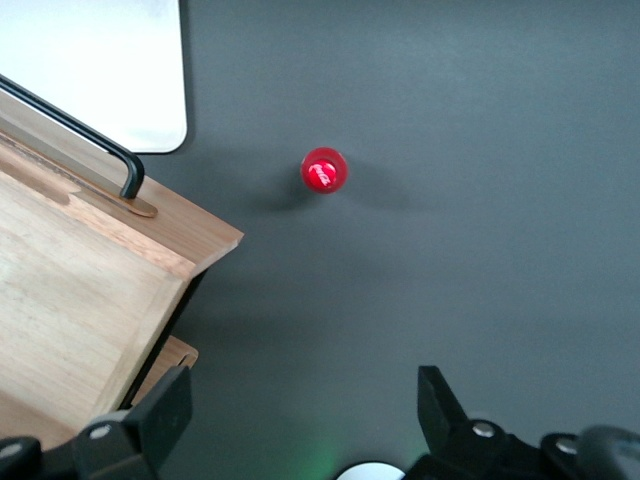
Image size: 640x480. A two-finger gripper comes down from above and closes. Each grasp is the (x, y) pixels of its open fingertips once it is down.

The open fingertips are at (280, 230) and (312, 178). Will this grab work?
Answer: No

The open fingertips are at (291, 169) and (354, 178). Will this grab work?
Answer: Yes

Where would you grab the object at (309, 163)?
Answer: [[323, 148], [323, 201]]

